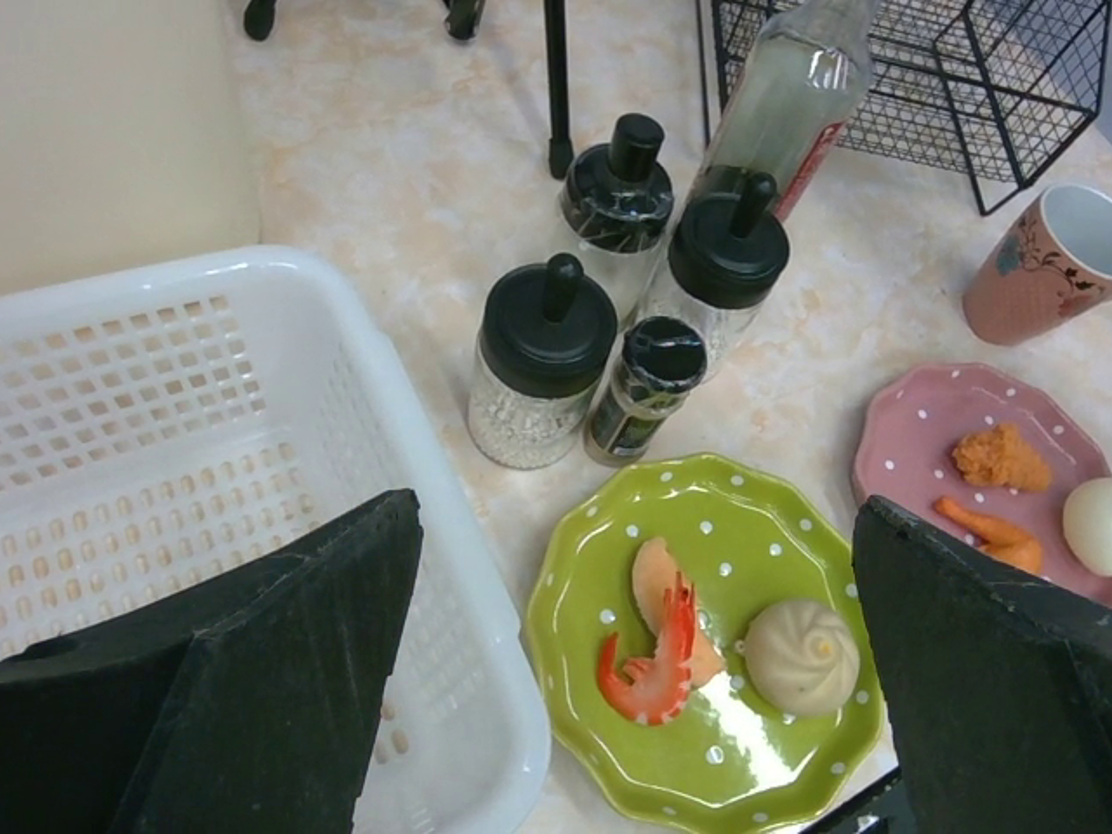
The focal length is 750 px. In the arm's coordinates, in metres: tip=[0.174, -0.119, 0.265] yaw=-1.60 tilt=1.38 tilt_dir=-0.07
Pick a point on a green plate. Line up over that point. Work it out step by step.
Green plate: at (742, 768)
Going straight down, the gripper lands at: (537, 662)
Error right in the image ≈ 0.116 m
Error up in the image ≈ -0.028 m
Image right, in the arm's axes = (cos(yaw), sin(yaw)) = (cos(-1.60), sin(-1.60)) = (-0.029, -1.000)
Image up, in the arm's axes = (-sin(yaw), cos(yaw)) = (1.000, -0.029)
Move = error right × image right + error up × image up = 0.116 × (-0.029, -1.000) + (-0.028) × (1.000, -0.029) = (-0.031, -0.115) m
Target = tip + move = (0.174, -0.119) + (-0.031, -0.115) = (0.143, -0.234) m
Length of the move = √((-0.031)² + (-0.115)²) = 0.119 m
Lined up to begin with (within 0.02 m)? 0.119 ≥ 0.02, so no
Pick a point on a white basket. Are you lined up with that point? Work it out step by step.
White basket: at (148, 416)
Going straight down, the gripper lands at: (537, 662)
Error right in the image ≈ -0.183 m
Error up in the image ≈ 0.115 m
Image right, in the arm's axes = (cos(yaw), sin(yaw)) = (cos(-1.60), sin(-1.60)) = (-0.029, -1.000)
Image up, in the arm's axes = (-sin(yaw), cos(yaw)) = (1.000, -0.029)
Move = error right × image right + error up × image up = -0.183 × (-0.029, -1.000) + 0.115 × (1.000, -0.029) = (0.120, 0.180) m
Target = tip + move = (0.174, -0.119) + (0.120, 0.180) = (0.294, 0.061) m
Length of the move = √(0.120² + 0.180²) = 0.216 m
Lined up (within 0.02 m)? 0.216 ≥ 0.02, so no
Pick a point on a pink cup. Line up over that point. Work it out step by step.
Pink cup: at (1069, 261)
Going straight down, the gripper lands at: (537, 662)
Error right in the image ≈ 0.318 m
Error up in the image ≈ 0.258 m
Image right, in the arm's axes = (cos(yaw), sin(yaw)) = (cos(-1.60), sin(-1.60)) = (-0.029, -1.000)
Image up, in the arm's axes = (-sin(yaw), cos(yaw)) = (1.000, -0.029)
Move = error right × image right + error up × image up = 0.318 × (-0.029, -1.000) + 0.258 × (1.000, -0.029) = (0.249, -0.325) m
Target = tip + move = (0.174, -0.119) + (0.249, -0.325) = (0.423, -0.444) m
Length of the move = √(0.249² + (-0.325)²) = 0.409 m
Lined up to begin with (within 0.02 m)? 0.409 ≥ 0.02, so no
